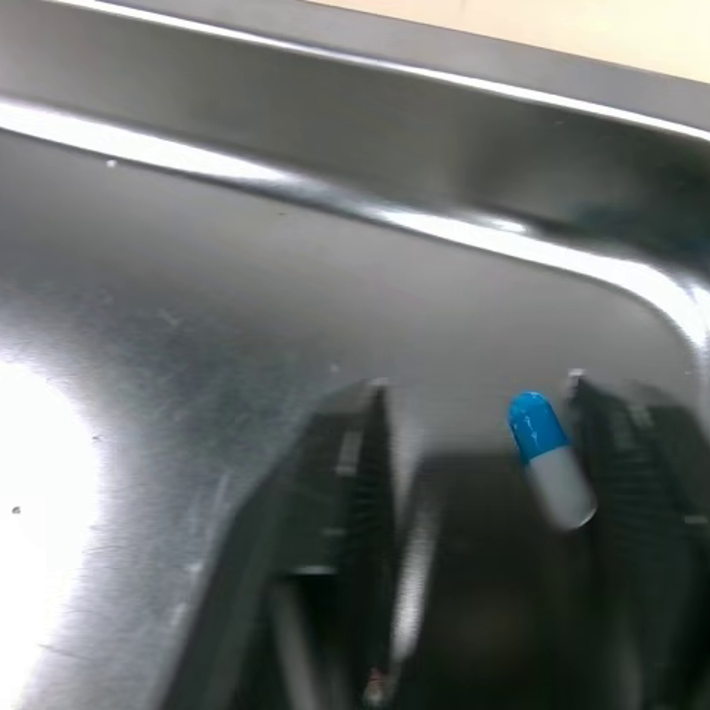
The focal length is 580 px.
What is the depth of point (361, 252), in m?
0.117
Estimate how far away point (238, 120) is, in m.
0.118
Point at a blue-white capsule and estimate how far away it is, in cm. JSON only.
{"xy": [558, 481], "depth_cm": 9.2}
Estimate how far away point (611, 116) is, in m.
0.098
